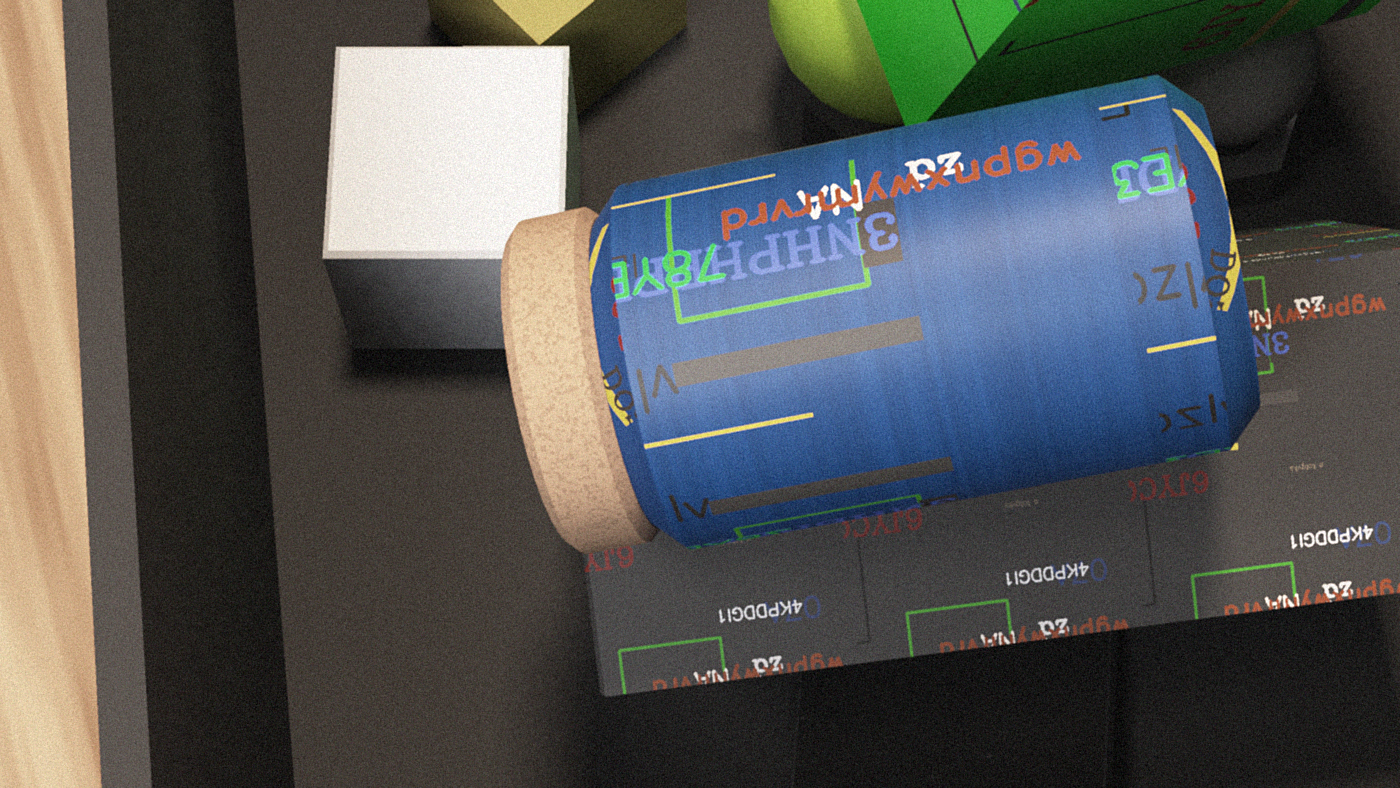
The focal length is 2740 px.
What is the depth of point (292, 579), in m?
0.607
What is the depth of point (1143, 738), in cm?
59.0
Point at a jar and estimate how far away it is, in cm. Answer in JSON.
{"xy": [883, 322], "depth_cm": 43.2}
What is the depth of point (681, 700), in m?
0.595
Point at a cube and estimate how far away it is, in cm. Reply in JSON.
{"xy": [441, 184], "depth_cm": 58.6}
